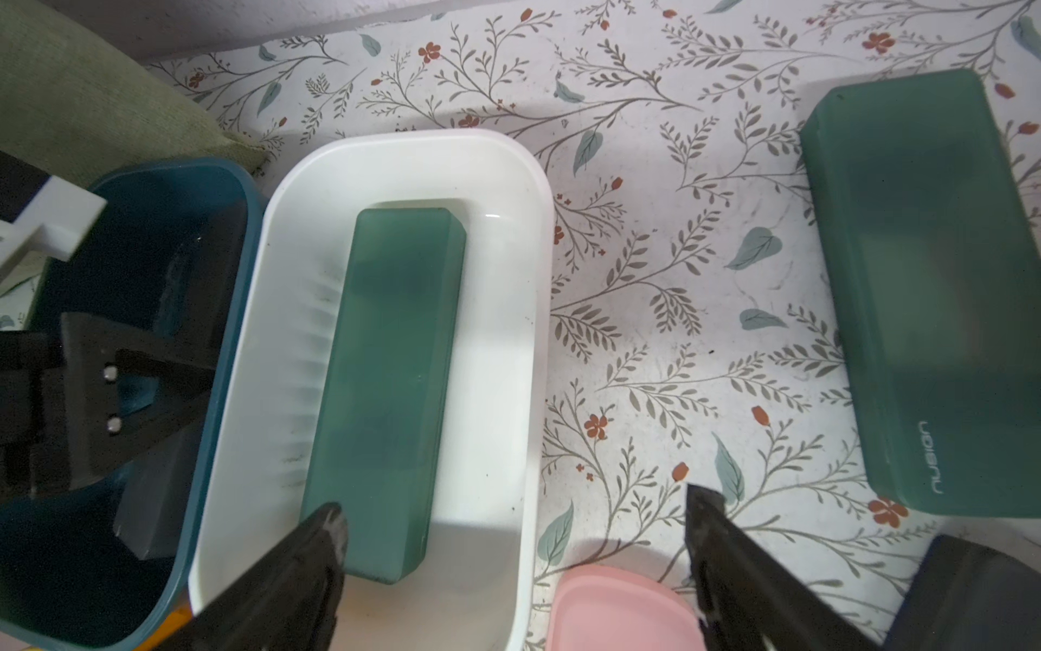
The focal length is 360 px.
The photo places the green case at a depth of 212 mm.
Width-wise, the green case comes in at 72 mm.
